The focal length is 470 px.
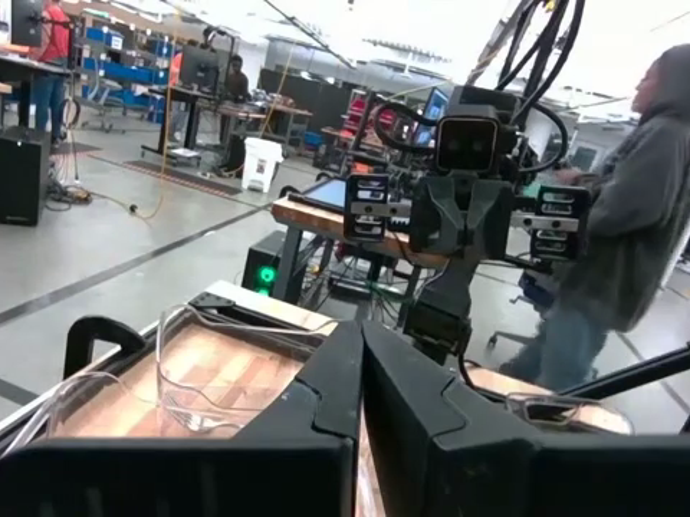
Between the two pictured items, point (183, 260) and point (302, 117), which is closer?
point (183, 260)

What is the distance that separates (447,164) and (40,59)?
451.2 cm

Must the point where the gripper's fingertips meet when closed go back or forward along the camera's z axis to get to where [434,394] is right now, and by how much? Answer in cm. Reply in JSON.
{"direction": "back", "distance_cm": 4.0}

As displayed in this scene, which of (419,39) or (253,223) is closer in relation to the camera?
(253,223)

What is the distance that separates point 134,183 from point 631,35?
5.13m

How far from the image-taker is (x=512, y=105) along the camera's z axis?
0.43 meters

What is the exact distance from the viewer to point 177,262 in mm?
3170

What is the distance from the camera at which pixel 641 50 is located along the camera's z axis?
4661 mm

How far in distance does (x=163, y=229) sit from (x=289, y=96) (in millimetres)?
2601

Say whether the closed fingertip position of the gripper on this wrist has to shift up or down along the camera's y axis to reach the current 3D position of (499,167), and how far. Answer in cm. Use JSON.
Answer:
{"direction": "up", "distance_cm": 9.6}

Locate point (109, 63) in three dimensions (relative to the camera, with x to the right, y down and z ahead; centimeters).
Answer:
(-276.6, -228.9, 529.7)

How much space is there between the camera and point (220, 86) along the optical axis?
5383 millimetres

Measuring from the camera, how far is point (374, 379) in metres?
0.09

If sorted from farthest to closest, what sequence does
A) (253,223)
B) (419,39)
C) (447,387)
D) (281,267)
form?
(419,39) → (253,223) → (281,267) → (447,387)

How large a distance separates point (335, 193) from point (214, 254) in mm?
1631

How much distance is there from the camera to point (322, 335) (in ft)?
2.49

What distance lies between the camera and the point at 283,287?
204.6 centimetres

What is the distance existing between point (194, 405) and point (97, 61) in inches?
235.93

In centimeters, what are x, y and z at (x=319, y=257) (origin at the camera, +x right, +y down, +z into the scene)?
(-15.1, -0.4, 269.9)

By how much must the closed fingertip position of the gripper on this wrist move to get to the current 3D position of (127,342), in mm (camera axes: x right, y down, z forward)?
(-286, 89, 473)

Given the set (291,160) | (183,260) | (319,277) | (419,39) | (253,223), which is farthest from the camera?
(291,160)

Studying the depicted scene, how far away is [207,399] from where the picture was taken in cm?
55.2

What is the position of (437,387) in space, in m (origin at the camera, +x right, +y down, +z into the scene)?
(0.014, 0.020, 0.072)

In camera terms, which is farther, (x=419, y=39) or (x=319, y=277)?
(x=419, y=39)

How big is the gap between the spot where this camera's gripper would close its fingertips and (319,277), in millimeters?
2513

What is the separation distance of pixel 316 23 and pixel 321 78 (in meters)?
0.57

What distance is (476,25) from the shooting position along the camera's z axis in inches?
195.82
